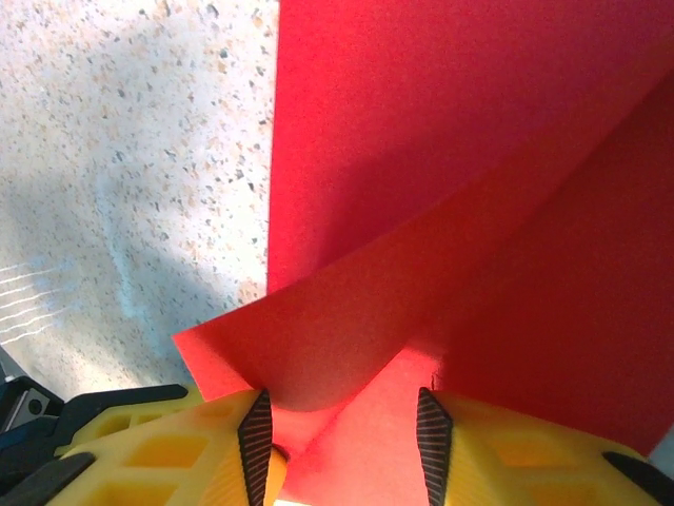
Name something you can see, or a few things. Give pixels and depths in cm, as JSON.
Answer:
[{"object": "paper", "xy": [442, 137], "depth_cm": 7.8}]

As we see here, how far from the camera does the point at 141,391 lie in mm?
142

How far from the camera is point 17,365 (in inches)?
20.85

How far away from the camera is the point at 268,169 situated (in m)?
0.111

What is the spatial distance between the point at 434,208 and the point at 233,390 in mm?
62

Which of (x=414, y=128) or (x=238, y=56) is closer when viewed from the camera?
(x=414, y=128)

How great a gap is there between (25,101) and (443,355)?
0.249 meters

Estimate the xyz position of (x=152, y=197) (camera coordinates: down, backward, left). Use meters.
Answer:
(-0.023, -0.158, 0.072)

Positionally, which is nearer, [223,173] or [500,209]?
[500,209]

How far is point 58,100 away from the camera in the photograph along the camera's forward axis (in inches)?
7.39

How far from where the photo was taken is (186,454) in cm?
7.3

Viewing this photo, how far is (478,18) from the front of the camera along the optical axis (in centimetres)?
6.8

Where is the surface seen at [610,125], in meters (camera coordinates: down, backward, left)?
(-0.019, -0.060, -0.040)

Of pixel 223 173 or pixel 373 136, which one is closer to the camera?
pixel 373 136

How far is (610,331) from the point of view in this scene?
70 mm

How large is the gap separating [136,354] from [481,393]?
0.648ft

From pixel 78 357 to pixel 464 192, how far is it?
0.338 m

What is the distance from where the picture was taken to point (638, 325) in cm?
6.7
